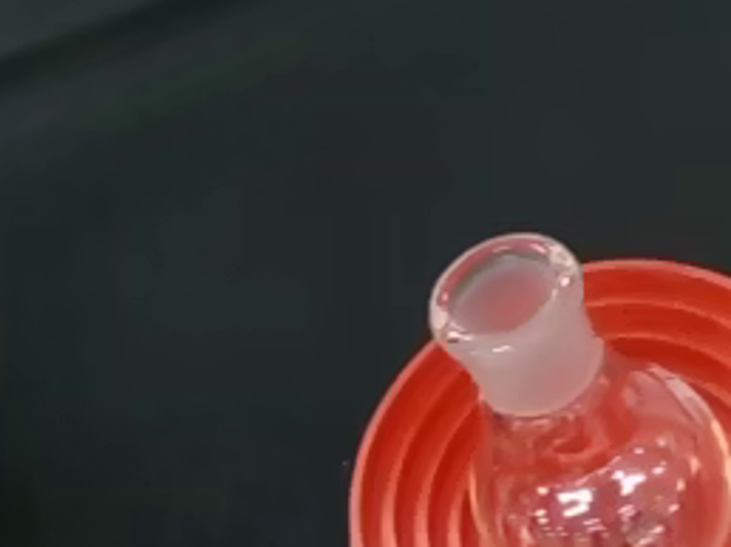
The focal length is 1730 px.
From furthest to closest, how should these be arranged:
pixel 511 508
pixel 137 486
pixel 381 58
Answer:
pixel 381 58 → pixel 137 486 → pixel 511 508

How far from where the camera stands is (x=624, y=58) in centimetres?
45.0

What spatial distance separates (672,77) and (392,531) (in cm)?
16.7

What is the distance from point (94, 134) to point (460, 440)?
20.1cm

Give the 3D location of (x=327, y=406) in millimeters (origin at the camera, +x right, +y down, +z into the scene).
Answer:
(-9, 31, 410)

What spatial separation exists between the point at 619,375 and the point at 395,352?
4.50 inches

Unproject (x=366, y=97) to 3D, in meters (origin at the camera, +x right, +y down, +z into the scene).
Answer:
(0.000, -0.048, 0.474)

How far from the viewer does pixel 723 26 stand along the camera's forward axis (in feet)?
1.459

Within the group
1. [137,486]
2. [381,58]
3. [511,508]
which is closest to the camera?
[511,508]

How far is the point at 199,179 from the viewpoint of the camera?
47.5 centimetres

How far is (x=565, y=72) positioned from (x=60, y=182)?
146 millimetres

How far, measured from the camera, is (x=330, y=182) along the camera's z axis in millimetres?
457

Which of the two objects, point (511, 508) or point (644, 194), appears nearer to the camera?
point (511, 508)

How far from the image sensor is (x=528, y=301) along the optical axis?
0.928 feet

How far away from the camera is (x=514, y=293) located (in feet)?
0.936

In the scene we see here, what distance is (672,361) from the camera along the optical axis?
1.112 feet

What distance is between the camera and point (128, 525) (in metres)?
0.407

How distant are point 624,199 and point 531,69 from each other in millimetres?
58

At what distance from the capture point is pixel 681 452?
1.024ft

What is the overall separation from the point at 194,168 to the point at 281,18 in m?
0.059

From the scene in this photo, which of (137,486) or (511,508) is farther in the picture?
(137,486)

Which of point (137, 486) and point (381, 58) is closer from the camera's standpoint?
point (137, 486)

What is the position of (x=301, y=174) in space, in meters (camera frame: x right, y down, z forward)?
(-0.017, -0.027, 0.463)
